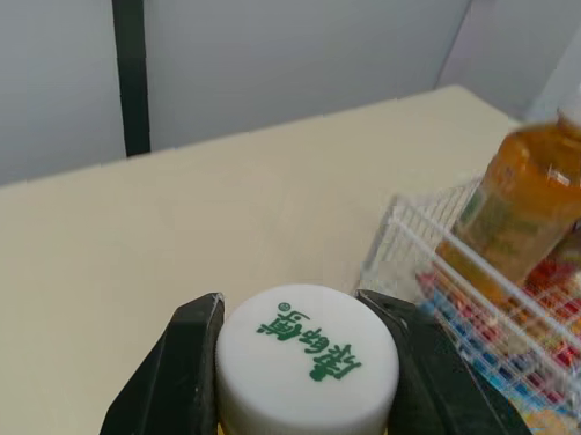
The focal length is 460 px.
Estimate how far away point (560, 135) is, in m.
0.238
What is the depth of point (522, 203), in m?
0.251
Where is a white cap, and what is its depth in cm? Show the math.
Position in the image: (303, 371)
Edge pixels: (218, 384), (397, 384)
Size in pixels = 397 - 218 = 179 px
Actual size: about 2.9 cm
Depth = focal length * actual size / size in pixels = 460 * 2.9 / 179 = 7.5 cm
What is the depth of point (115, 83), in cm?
71.9
